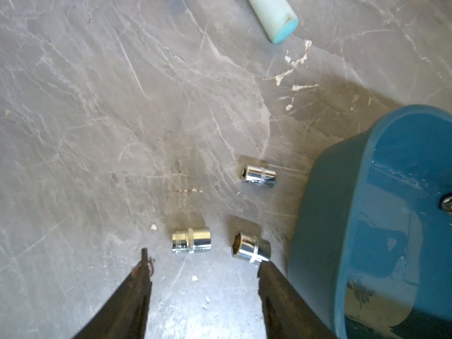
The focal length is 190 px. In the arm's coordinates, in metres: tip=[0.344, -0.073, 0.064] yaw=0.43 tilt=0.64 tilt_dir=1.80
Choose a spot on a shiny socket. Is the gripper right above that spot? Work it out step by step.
Shiny socket: pixel (190, 239)
Going straight down, the gripper lands at: (192, 246)
Gap right in the image ~ -0.001 m
Gap up in the image ~ 0.005 m
Image right, in the arm's axes = (cos(yaw), sin(yaw)) = (cos(0.43), sin(0.43)) = (0.909, 0.417)
Image up, in the arm's axes = (-sin(yaw), cos(yaw)) = (-0.417, 0.909)
Move = gap right * image right + gap up * image up = -0.001 * (0.909, 0.417) + 0.005 * (-0.417, 0.909) = (-0.003, 0.004) m
Goal = tip + move = (0.344, -0.073) + (-0.003, 0.004) = (0.341, -0.069) m
Length of the move = sqrt((-0.003)**2 + 0.004**2) = 0.005 m
Lined up (within 0.02 m)? 0.005 < 0.02, so yes
